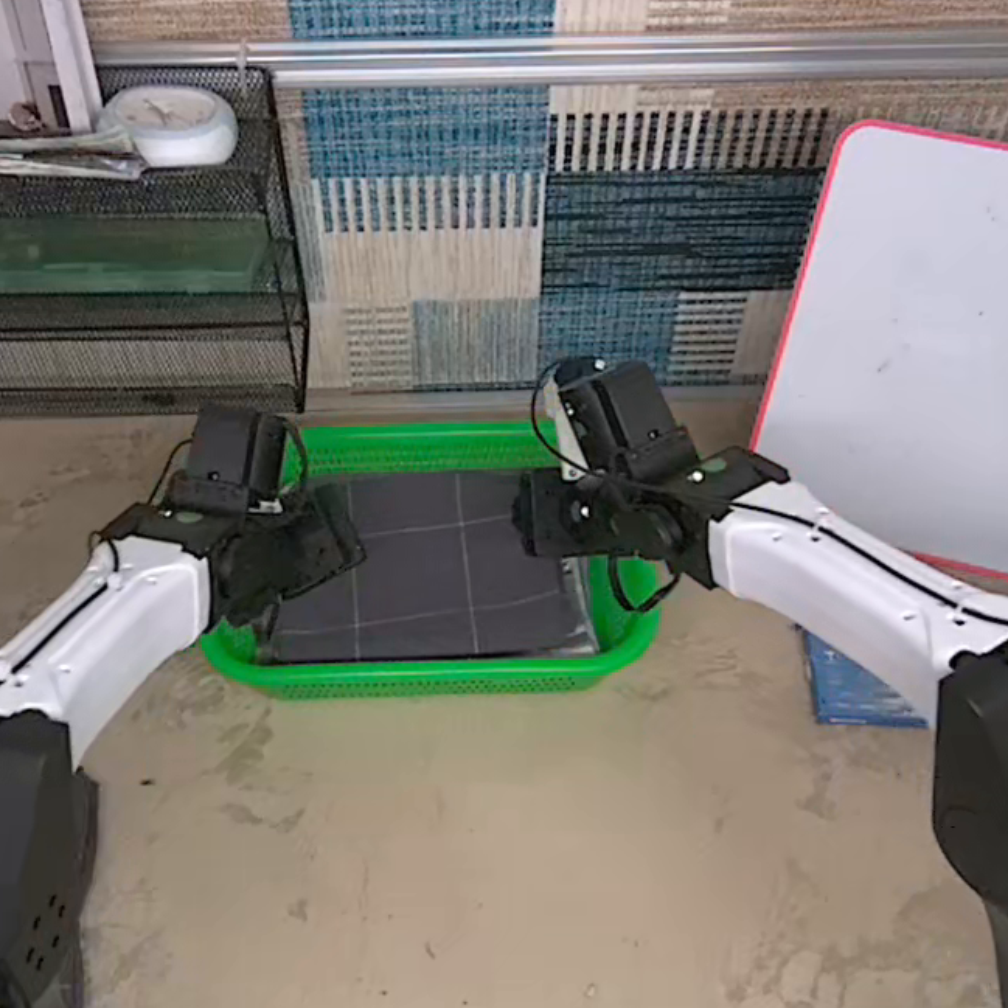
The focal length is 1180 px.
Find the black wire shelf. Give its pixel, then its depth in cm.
(171, 291), 94.8 cm
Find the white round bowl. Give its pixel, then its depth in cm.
(170, 126), 90.8 cm
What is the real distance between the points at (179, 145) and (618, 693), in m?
0.568
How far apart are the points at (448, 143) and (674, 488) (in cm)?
47.1
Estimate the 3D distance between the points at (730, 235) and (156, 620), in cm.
73.0
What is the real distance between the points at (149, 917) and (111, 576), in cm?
38.4
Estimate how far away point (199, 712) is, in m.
1.001
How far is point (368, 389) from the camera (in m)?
1.261
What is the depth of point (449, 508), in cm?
105.4
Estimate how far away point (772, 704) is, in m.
0.991
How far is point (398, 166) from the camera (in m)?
1.061
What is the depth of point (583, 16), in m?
0.951
